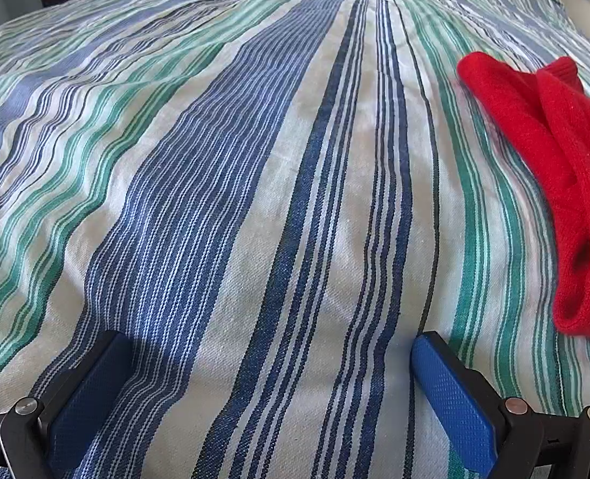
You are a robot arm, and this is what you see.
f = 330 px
Calculate the distance from pixel (368, 273) to pixel (138, 318). [inches] Tell me briefly.
Answer:
Straight-line distance, pixel (368, 273) to pixel (138, 318): 2.9 in.
What's the distance to pixel (34, 228) from the camera position, in inches? Answer in a sentence.
Answer:
Pixel (34, 228) is at a depth of 4.4 in.
How far from pixel (180, 255) is pixel (410, 459), in inches? Answer in a sentence.
Answer:
A straight line from pixel (410, 459) to pixel (180, 255) would be 3.7 in long.
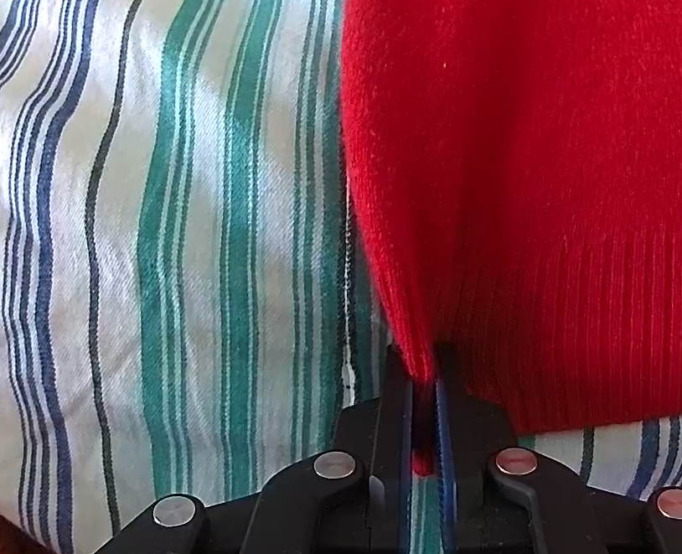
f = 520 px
Calculate the distance from pixel (559, 482) to pixel (197, 355). [inches] Tell me briefly.
Answer:
Straight-line distance, pixel (559, 482) to pixel (197, 355): 3.0 in.
What's the distance to pixel (559, 482) from the camera position, in inches? Answer in a sentence.
Answer:
Pixel (559, 482) is at a depth of 2.7 in.
How far from pixel (584, 121) is pixel (335, 386), in inches? Answer in a sentence.
Answer:
A straight line from pixel (335, 386) to pixel (584, 121) would be 3.2 in long.
